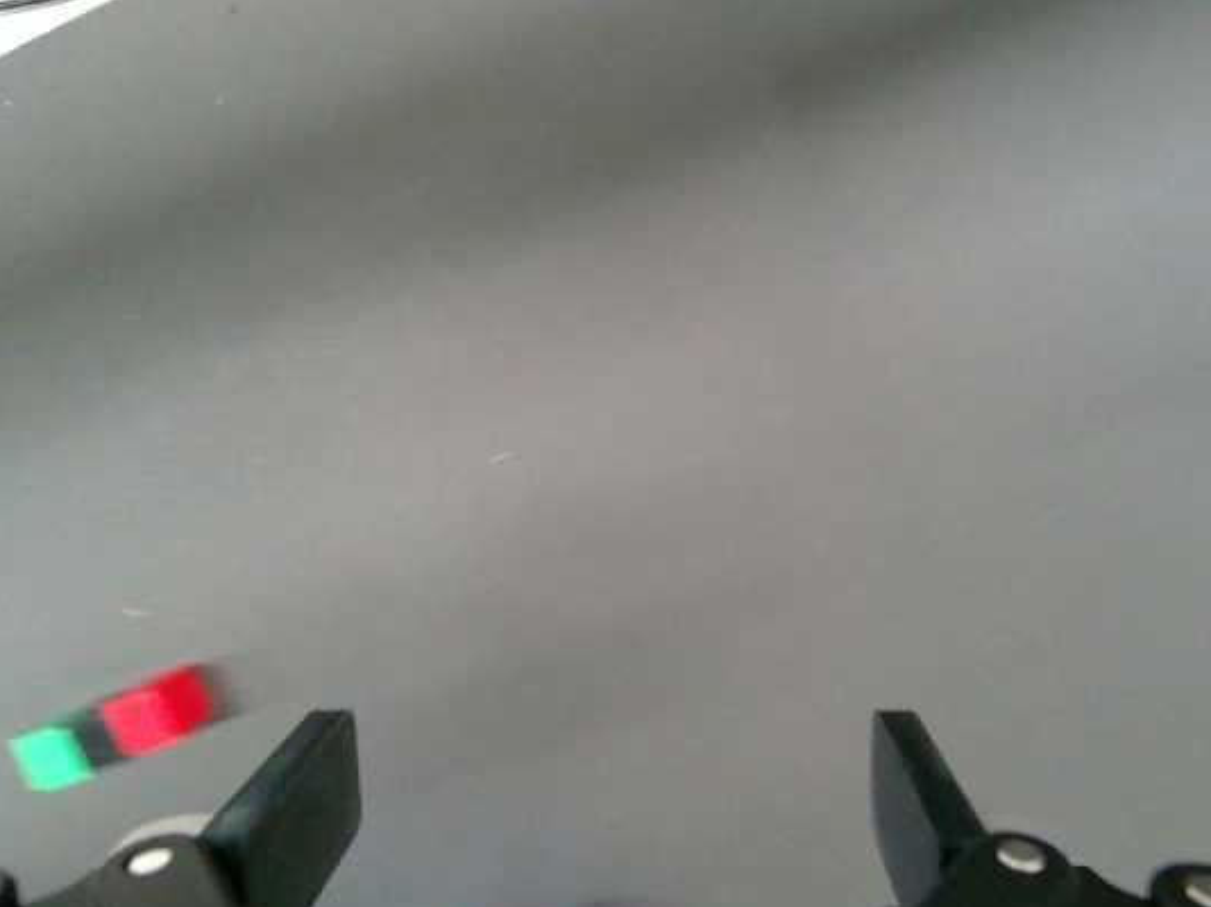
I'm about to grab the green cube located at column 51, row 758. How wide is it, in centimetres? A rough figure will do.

~4 centimetres.

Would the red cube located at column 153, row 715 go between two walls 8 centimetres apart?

Yep.

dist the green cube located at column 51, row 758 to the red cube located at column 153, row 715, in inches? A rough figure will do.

~4 inches.

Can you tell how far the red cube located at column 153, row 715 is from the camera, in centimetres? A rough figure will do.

~52 centimetres.

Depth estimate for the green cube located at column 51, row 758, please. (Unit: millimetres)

~544 millimetres.

